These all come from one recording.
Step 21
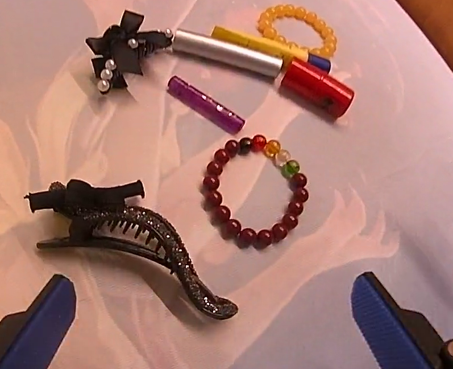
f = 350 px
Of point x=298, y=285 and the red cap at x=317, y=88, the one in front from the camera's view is point x=298, y=285.
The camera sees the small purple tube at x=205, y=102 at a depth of 0.231 meters.
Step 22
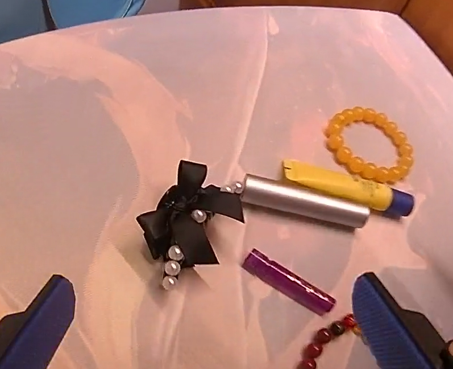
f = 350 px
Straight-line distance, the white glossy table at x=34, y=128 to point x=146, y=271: 0.126 meters.
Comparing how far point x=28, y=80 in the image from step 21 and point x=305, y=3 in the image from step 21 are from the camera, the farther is point x=305, y=3 in the image from step 21.
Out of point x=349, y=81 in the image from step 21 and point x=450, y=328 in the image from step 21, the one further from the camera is point x=349, y=81 in the image from step 21.
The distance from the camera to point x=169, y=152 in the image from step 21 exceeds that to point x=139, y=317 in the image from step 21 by 0.047 meters.
